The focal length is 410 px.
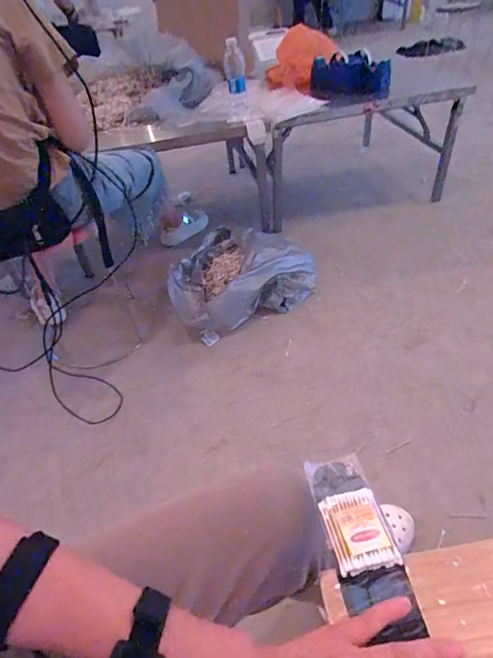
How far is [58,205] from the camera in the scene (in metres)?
0.925

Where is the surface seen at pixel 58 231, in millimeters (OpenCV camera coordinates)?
(-453, -235, 984)

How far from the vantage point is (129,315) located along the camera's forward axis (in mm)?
1427

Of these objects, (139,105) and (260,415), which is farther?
(139,105)

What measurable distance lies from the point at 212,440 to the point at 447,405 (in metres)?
0.617

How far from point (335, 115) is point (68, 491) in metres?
1.526

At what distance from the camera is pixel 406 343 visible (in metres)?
1.232

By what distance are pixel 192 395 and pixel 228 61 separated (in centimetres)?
106.2

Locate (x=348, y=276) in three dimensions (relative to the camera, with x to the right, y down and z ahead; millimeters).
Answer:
(376, -191, 1501)

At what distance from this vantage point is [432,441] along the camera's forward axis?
99.4 centimetres

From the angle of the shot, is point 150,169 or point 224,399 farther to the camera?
point 150,169

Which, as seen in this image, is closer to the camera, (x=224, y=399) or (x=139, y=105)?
(x=224, y=399)

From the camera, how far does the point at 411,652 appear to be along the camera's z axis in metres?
0.305

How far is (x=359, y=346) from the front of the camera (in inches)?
48.69

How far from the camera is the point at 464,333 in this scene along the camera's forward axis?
1249 millimetres

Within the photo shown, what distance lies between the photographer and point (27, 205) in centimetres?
90.5

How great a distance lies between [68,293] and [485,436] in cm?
120.2

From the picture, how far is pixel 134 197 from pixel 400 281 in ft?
3.082

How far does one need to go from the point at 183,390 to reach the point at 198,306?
1.019 ft

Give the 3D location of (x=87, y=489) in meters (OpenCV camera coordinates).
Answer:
(-0.392, 0.395, 1.007)

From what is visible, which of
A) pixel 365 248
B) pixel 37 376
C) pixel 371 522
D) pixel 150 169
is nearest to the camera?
pixel 371 522

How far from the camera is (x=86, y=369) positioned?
122.9 centimetres

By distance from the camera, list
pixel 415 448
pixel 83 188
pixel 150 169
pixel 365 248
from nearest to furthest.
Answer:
1. pixel 83 188
2. pixel 415 448
3. pixel 150 169
4. pixel 365 248
